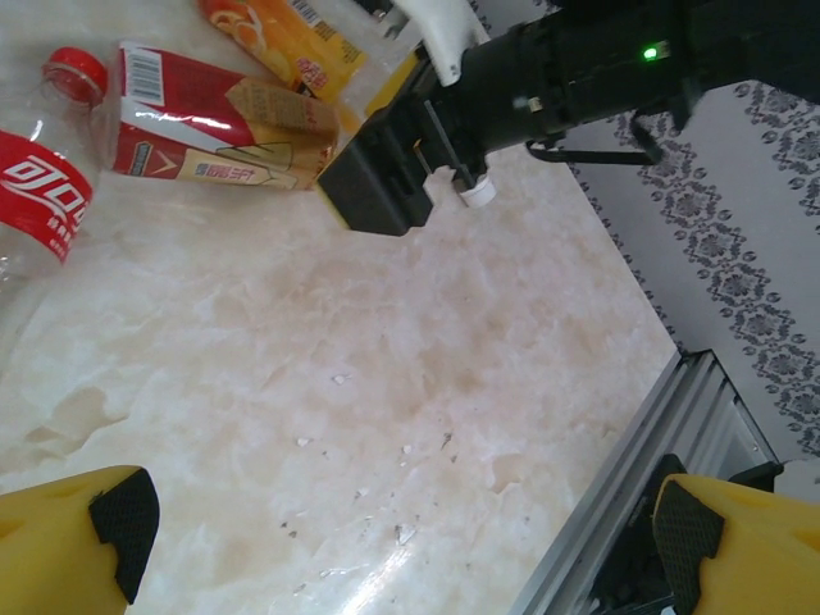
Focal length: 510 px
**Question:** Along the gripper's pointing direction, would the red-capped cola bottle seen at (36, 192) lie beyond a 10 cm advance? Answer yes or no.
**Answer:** yes

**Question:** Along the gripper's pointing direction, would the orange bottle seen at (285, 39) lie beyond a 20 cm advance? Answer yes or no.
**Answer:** yes

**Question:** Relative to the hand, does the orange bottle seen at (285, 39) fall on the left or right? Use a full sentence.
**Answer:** Aligning the TCP with the orange bottle seen at (285, 39) requires a shift to the left.

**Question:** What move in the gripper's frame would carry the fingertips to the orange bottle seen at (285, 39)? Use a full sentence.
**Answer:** The TCP reaches the orange bottle seen at (285, 39) after a tool-frame translation of 8.9 cm to the left, 9.1 cm up and 34.9 cm forward.

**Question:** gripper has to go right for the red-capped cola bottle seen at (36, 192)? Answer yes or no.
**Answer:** no

